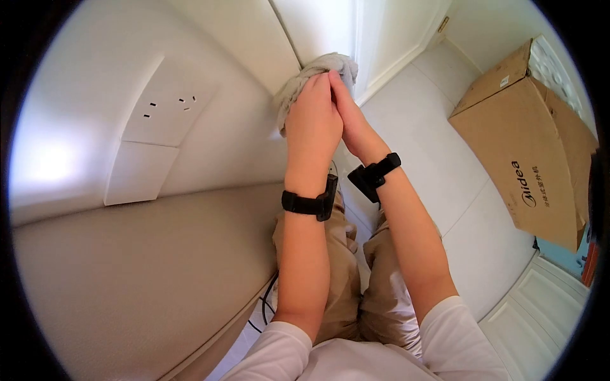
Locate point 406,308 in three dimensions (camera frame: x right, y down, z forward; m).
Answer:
(0.206, 0.228, 0.313)

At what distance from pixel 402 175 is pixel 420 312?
0.720 ft

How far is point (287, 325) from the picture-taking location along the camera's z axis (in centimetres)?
25.2

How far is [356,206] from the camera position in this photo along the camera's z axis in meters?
0.865

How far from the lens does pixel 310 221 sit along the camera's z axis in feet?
0.825

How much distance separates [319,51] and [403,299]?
49.4cm

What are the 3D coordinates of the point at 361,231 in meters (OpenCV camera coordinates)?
(0.271, 0.169, 0.922)

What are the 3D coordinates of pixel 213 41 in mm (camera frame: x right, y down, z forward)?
(-85, -142, 120)

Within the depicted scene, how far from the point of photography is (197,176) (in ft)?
0.830

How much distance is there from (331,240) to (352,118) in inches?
7.86

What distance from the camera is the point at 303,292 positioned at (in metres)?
0.268

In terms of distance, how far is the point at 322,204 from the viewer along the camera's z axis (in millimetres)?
250

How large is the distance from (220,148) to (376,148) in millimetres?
226

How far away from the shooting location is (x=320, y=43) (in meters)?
0.270

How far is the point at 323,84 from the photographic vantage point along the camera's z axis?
243 mm

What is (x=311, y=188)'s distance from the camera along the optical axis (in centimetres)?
24.1
